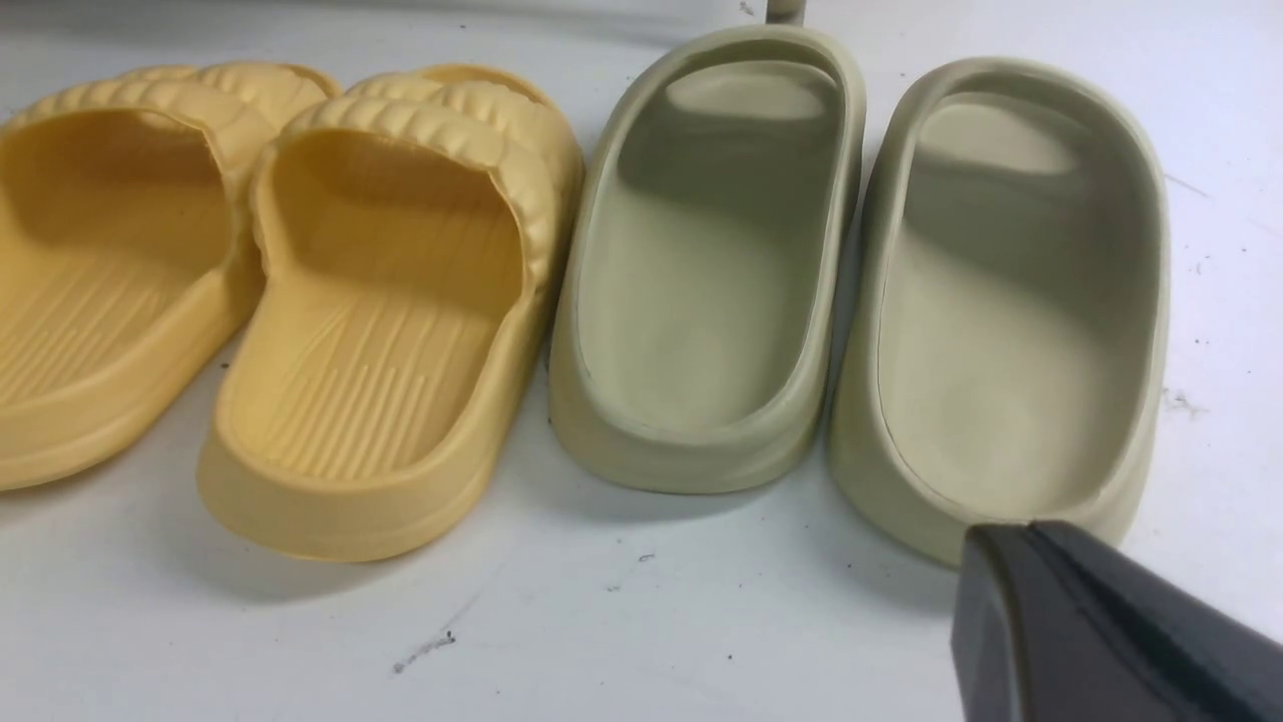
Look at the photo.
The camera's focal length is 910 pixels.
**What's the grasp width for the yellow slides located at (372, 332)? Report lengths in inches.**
That'd be about 3.7 in.

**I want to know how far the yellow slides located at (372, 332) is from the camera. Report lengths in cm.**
Roughly 30.3 cm from the viewpoint.

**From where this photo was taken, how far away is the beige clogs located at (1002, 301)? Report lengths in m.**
Looks like 0.304 m.

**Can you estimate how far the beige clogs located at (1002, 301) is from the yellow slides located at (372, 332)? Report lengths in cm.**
roughly 21.0 cm

